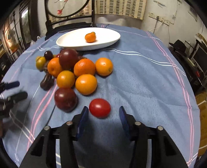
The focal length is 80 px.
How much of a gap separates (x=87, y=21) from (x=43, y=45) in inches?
36.13

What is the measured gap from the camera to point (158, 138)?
0.05 meters

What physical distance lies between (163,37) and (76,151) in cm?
139.7

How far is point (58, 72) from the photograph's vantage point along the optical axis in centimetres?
15.0

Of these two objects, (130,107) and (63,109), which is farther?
(130,107)

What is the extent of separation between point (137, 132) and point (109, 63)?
0.416 ft

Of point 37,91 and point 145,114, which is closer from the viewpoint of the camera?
point 145,114

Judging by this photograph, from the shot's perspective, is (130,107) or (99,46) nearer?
(130,107)

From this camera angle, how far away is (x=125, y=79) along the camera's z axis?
163 millimetres

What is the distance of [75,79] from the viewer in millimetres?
143

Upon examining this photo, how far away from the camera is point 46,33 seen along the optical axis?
0.35m

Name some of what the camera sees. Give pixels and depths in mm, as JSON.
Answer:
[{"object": "red cherry tomato", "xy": [99, 108], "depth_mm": 103}, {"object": "dark red plum", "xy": [65, 99], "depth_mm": 101}]

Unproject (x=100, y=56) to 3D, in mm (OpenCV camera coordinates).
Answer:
(-10, -86, 211)

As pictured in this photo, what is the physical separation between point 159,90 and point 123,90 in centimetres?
8.8

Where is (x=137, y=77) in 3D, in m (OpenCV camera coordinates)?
(0.074, -0.023, 0.167)

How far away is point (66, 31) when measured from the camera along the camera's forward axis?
0.40m

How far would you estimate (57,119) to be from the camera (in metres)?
0.11

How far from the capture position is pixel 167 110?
0.391ft
